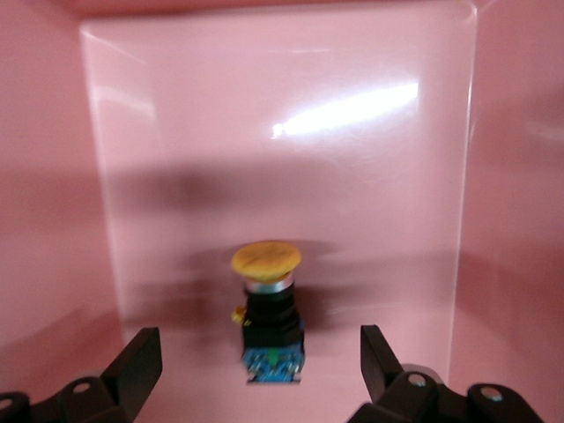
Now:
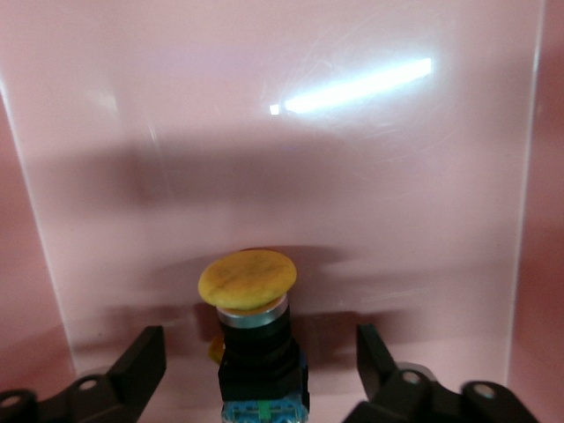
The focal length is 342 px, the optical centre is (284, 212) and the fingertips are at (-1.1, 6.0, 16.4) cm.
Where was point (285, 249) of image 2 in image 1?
[292, 242]
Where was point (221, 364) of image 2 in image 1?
[243, 321]
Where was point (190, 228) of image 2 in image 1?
[220, 225]
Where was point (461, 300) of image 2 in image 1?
[417, 281]
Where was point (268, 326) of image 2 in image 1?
[280, 293]
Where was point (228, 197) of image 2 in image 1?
[249, 203]
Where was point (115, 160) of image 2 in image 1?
[165, 174]
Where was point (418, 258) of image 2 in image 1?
[387, 250]
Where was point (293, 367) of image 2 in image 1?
[294, 325]
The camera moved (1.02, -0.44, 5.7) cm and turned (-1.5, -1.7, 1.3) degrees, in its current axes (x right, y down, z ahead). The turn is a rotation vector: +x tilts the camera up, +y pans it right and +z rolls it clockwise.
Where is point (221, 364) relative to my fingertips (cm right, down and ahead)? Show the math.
Same point in image 1: (243, 321)
Lens distortion: small
Corrected for the turn = (243, 321) rotated by (1.5, 1.7, -1.3) degrees = (256, 312)
Parallax in y = 312 - 364 = -52 px
Pixels from centre = 312 - 212 = 100 px
Depth = (focal length * move down - pixels from centre * move ahead) / parallax = (342 * (-0.44) - 100 * 5.7) / (-52) = (-150.48 - 570) / (-52) = -720.48 / (-52) = 13.9 cm
Right of the camera = (x - centre x) * depth / focal length = (221 - 284) * 13.9 / 342 = -2.6 cm
Down from the camera = (y - centre y) * depth / focal length = (364 - 212) * 13.9 / 342 = 6.2 cm
Offset = (right, down, depth) - fingertips = (-2.6, 6.2, 13.9) - (-1.1, 6.0, 16.4) = (-1.5, 0.2, -2.5) cm
Would the fingertips close on that exact spot? maybe
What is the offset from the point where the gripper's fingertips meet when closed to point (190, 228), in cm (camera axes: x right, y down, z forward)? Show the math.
Same point in image 1: (220, 225)
Lens distortion: small
Corrected for the turn = (220, 225) rotated by (1.5, 1.7, -1.3) degrees = (231, 217)
Parallax in x = 231 - 190 = 41 px
Pixels from centre = 231 - 284 = -53 px
Depth = (focal length * move right - pixels from centre * move ahead) / parallax = (342 * 1.02 - (-53) * 5.7) / 41 = (348.84 - (-302.1)) / 41 = 650.94 / 41 = 15.9 cm
Right of the camera = (x - centre x) * depth / focal length = (190 - 284) * 15.9 / 342 = -4.4 cm
Down from the camera = (y - centre y) * depth / focal length = (228 - 212) * 15.9 / 342 = 0.7 cm
Offset = (right, down, depth) - fingertips = (-4.4, 0.7, 15.9) - (-1.1, 6.0, 16.4) = (-3.3, -5.3, -0.5) cm
Would the fingertips close on that exact spot? no
